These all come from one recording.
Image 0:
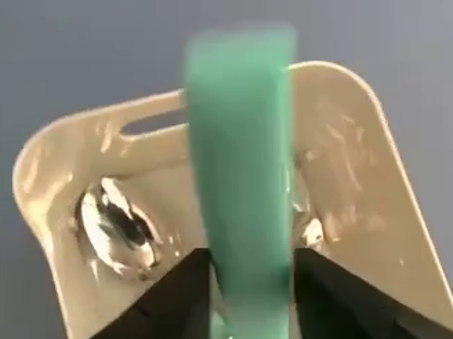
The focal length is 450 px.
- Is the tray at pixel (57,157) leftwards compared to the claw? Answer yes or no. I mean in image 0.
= yes
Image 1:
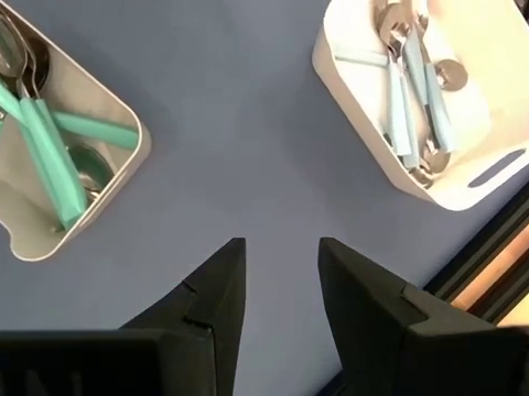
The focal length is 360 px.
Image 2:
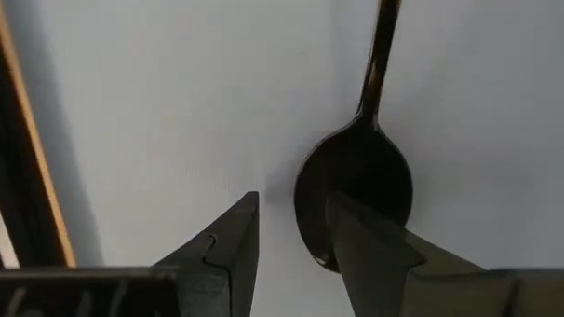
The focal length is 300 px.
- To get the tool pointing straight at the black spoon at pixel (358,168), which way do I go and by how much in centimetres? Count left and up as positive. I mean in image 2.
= (-2.0, +1.6)
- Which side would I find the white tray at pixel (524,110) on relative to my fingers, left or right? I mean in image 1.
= right
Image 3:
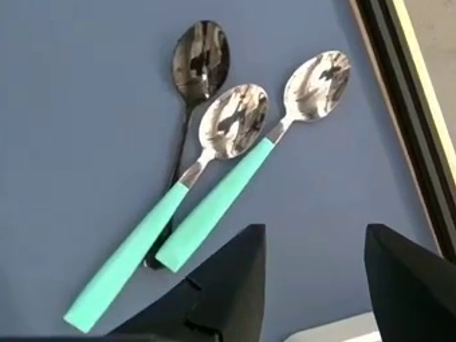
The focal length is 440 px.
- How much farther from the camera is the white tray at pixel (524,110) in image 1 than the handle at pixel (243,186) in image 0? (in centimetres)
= 23.1
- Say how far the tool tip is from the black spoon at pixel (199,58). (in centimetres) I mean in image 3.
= 22.0
